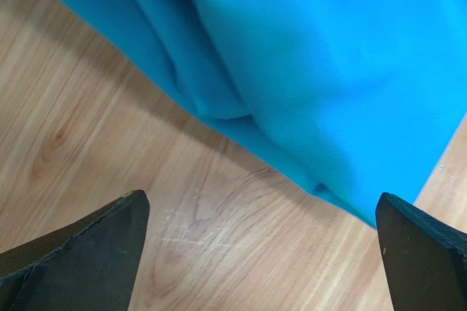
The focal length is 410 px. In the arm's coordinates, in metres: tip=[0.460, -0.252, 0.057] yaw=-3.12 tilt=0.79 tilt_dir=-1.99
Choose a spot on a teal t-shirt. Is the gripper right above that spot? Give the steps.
Teal t-shirt: pixel (309, 35)
Going straight down, the gripper lands at: (224, 179)
Gap right in the picture ≈ 0.010 m
Gap up in the picture ≈ 0.059 m
Picture right, in the arm's axes = (cos(yaw), sin(yaw)) = (cos(-3.12), sin(-3.12)) = (-1.000, -0.022)
Picture up, in the arm's axes = (-sin(yaw), cos(yaw)) = (0.022, -1.000)
Move = gap right × picture right + gap up × picture up = 0.010 × (-1.000, -0.022) + 0.059 × (0.022, -1.000) = (-0.009, -0.059) m
Goal = tip + move = (0.460, -0.252) + (-0.009, -0.059) = (0.451, -0.311) m
Distance to move = √((-0.009)² + (-0.059)²) = 0.060 m
Lined up (within 0.02 m)? 0.060 ≥ 0.02, so no
